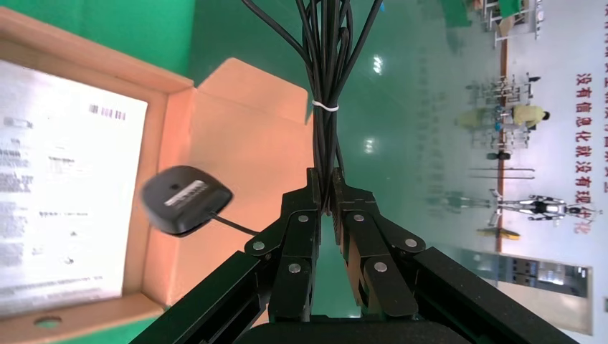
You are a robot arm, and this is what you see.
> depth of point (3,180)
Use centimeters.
25.3 centimeters
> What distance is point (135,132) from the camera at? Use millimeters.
331 millimeters
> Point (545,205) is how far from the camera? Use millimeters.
3349 millimeters
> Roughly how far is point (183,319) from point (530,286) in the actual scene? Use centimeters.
433.7 centimeters
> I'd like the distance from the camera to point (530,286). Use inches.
134.2 inches
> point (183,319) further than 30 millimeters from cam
yes
